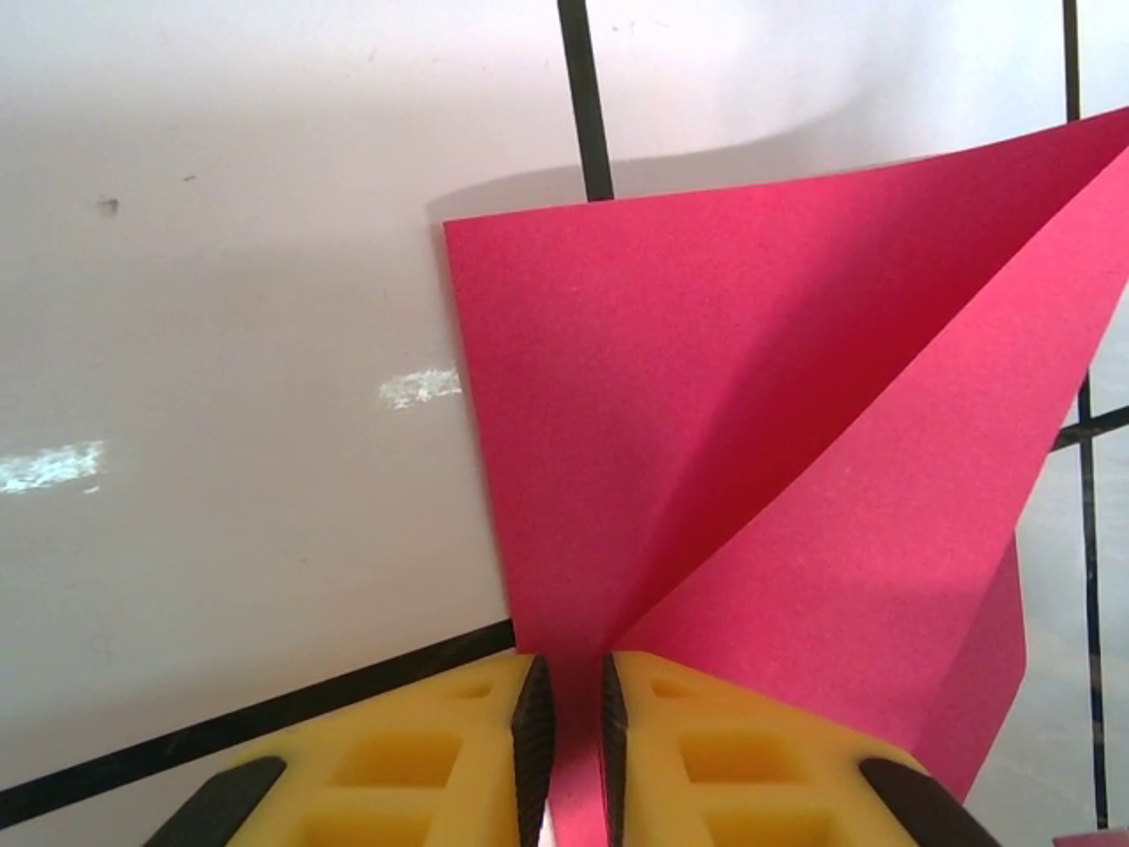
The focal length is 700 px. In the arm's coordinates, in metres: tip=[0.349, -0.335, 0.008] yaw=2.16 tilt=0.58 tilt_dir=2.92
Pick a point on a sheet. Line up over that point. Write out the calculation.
Sheet: pixel (741, 406)
Going straight down, the gripper lands at: (571, 681)
Offset right in the image ≈ 0.026 m
Offset up in the image ≈ 0.035 m
Image right, in the arm's axes = (cos(yaw), sin(yaw)) = (cos(2.16), sin(2.16)) = (-0.556, 0.831)
Image up, in the arm's axes = (-sin(yaw), cos(yaw)) = (-0.831, -0.556)
Move = offset right · image right + offset up · image up = 0.026 · (-0.556, 0.831) + 0.035 · (-0.831, -0.556) = (-0.044, 0.002) m
Target = tip + move = (0.349, -0.335) + (-0.044, 0.002) = (0.305, -0.333) m
Length of the move = √((-0.044)² + 0.002²) = 0.044 m
Lined up already (within 0.02 m)? 0.044 ≥ 0.02, so no
